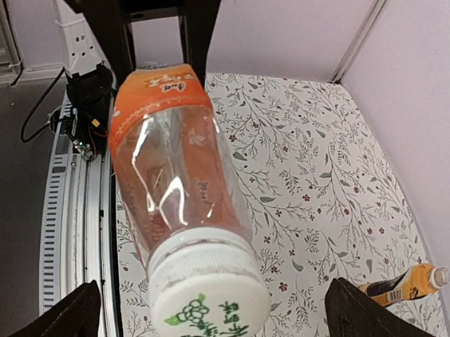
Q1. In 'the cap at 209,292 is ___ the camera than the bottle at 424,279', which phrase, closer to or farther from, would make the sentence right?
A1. closer to

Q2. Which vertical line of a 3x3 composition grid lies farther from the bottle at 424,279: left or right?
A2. left

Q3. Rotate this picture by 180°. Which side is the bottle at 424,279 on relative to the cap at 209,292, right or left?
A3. left

